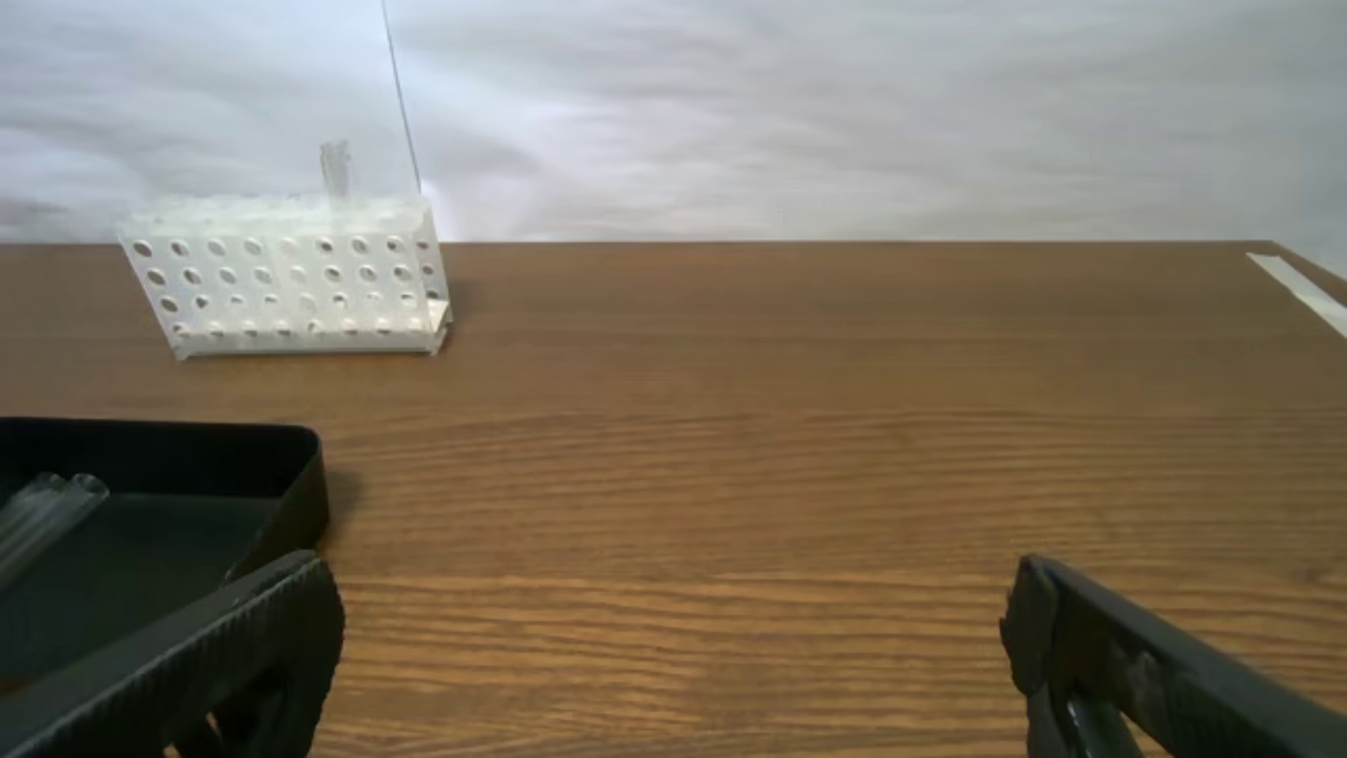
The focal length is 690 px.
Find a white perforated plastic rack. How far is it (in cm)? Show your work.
Location: (278, 274)
Edges: (138, 279), (446, 271)
Size in pixels = √((446 - 138)² + (279 - 271)²) = 308 px
Physical size ≈ 19.1 cm
Distance = focal length × physical size / size in pixels = 690 × 19.1 / 308 = 42.8 cm
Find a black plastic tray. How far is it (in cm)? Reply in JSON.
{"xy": [217, 502], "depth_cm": 34.3}
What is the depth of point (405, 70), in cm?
53.6
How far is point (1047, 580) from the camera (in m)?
0.085
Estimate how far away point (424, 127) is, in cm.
56.1
